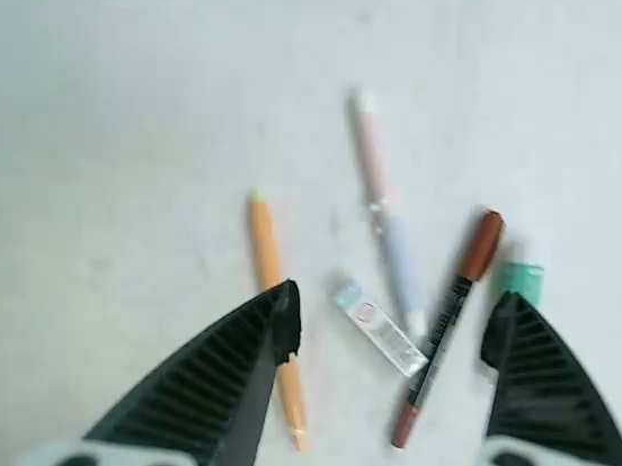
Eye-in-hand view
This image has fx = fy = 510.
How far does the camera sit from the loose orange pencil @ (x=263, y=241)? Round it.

~11 in

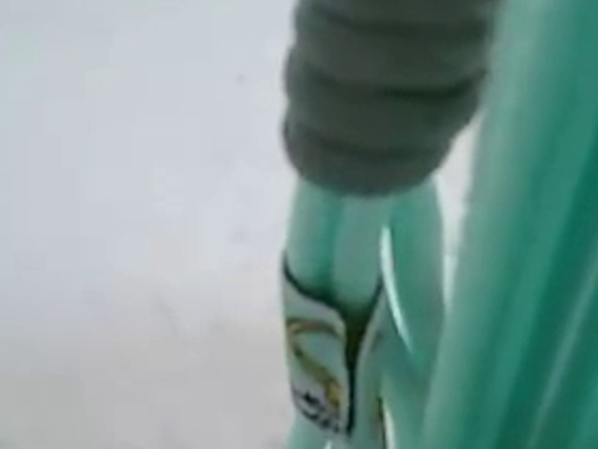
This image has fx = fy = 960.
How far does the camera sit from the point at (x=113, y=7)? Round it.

~15 in

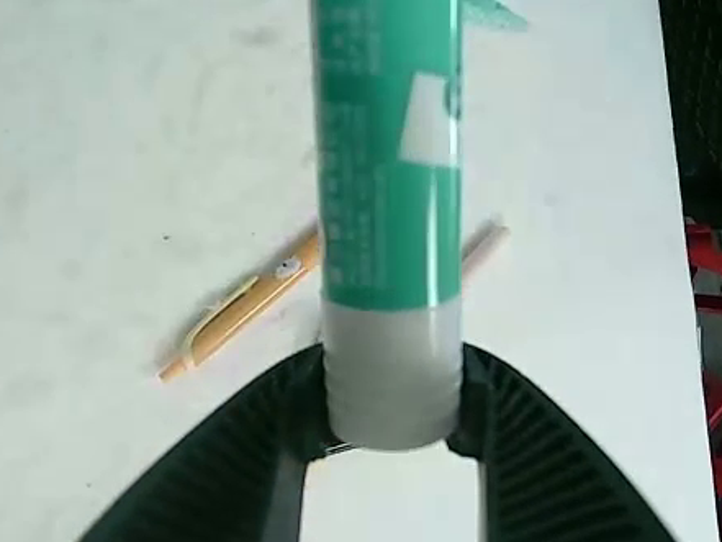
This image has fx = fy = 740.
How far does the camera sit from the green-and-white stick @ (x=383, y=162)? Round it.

~4 in

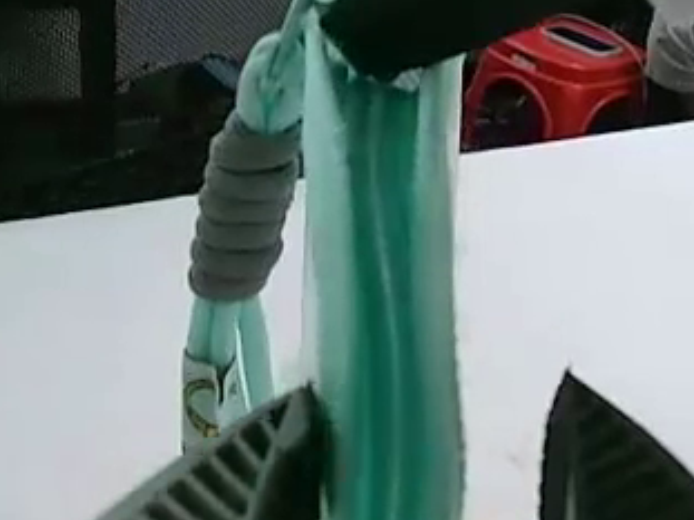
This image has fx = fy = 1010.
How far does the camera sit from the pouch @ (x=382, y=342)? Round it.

~5 in

